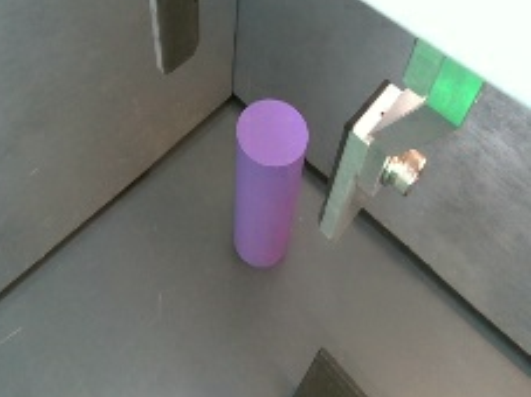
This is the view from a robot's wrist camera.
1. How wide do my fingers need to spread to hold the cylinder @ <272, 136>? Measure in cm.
Close to 4.5 centimeters.
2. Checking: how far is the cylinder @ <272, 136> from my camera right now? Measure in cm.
Close to 25.3 centimeters.
